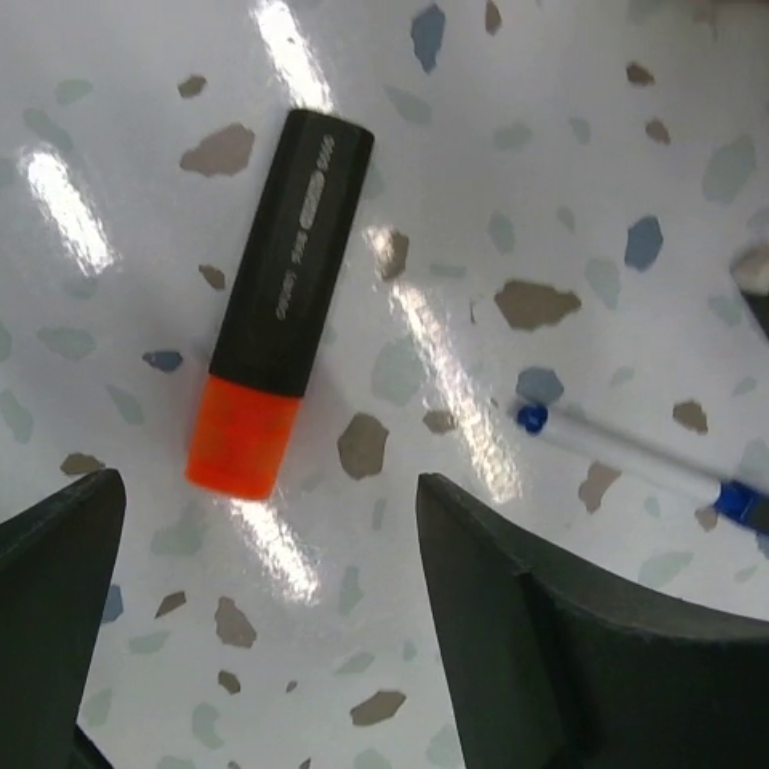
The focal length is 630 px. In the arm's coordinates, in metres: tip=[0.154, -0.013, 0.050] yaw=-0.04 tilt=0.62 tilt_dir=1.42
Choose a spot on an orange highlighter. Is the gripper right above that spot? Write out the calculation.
Orange highlighter: pixel (265, 353)
Where the gripper would land: (263, 455)
Offset right in the picture ≈ 0.001 m
Offset up in the picture ≈ 0.029 m
Picture right, in the arm's axes = (cos(yaw), sin(yaw)) = (cos(-0.04), sin(-0.04)) = (0.999, -0.040)
Picture up, in the arm's axes = (-sin(yaw), cos(yaw)) = (0.040, 0.999)
Move = offset right × picture right + offset up × picture up = 0.001 × (0.999, -0.040) + 0.029 × (0.040, 0.999) = (0.002, 0.029) m
New position = tip + move = (0.154, -0.013) + (0.002, 0.029) = (0.156, 0.016) m
Distance to move = √(0.002² + 0.029²) = 0.029 m
Lined up (within 0.02 m)? 0.029 ≥ 0.02, so no
